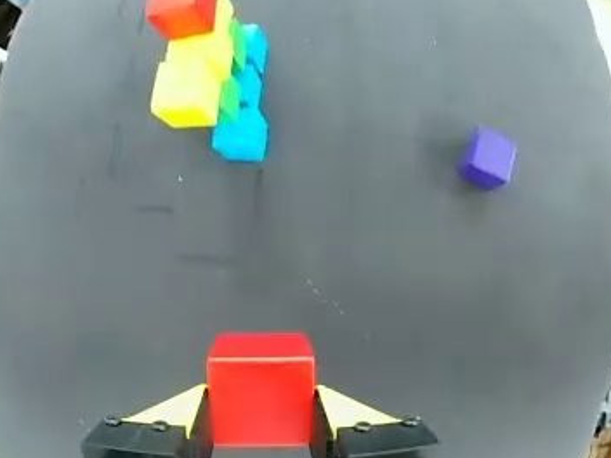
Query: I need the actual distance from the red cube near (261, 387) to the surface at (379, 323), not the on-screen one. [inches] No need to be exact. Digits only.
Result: 7
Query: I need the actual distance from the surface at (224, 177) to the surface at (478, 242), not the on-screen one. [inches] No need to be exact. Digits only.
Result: 8
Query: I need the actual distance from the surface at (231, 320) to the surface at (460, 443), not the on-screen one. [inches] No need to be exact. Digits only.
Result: 8
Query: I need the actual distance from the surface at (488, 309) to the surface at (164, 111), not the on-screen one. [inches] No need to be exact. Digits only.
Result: 10
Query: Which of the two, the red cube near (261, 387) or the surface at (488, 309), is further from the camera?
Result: surface at (488, 309)
